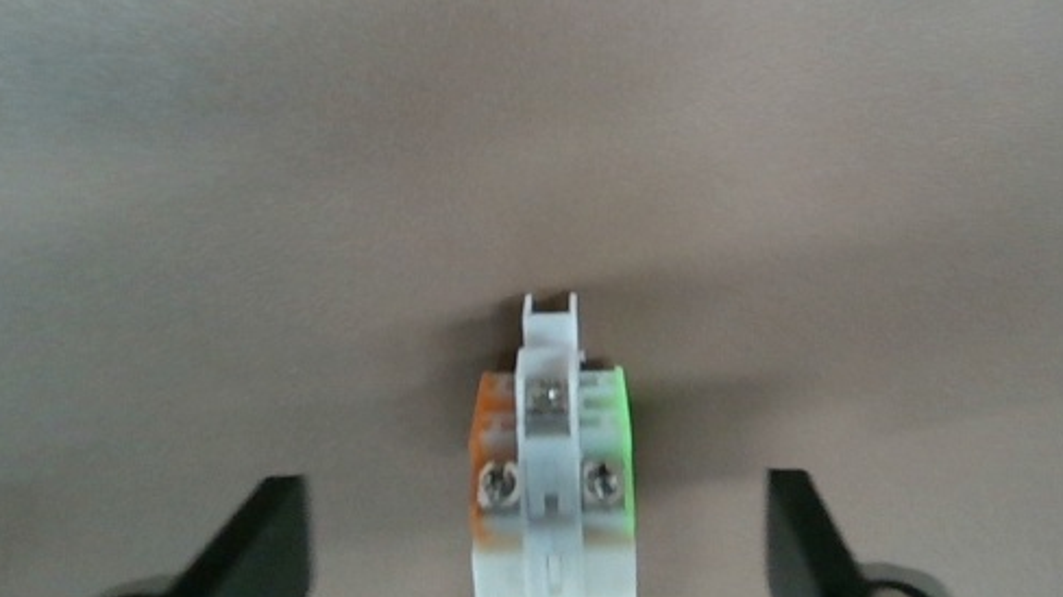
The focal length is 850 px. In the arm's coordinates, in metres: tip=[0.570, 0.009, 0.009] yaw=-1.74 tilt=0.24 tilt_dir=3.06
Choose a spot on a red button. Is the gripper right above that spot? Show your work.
Red button: at (550, 484)
Going straight down, the gripper lands at: (542, 498)
Gap right in the image ≈ 0.002 m
Gap up in the image ≈ 0.013 m
Image right, in the arm's axes = (cos(yaw), sin(yaw)) = (cos(-1.74), sin(-1.74)) = (-0.168, -0.986)
Image up, in the arm's axes = (-sin(yaw), cos(yaw)) = (0.986, -0.168)
Move = gap right · image right + gap up · image up = 0.002 · (-0.168, -0.986) + 0.013 · (0.986, -0.168) = (0.012, -0.004) m
Target = tip + move = (0.570, 0.009) + (0.012, -0.004) = (0.582, 0.005) m
Length of the move = √(0.012² + (-0.004)²) = 0.013 m
Lined up (within 0.02 m)? 0.013 < 0.02, so yes
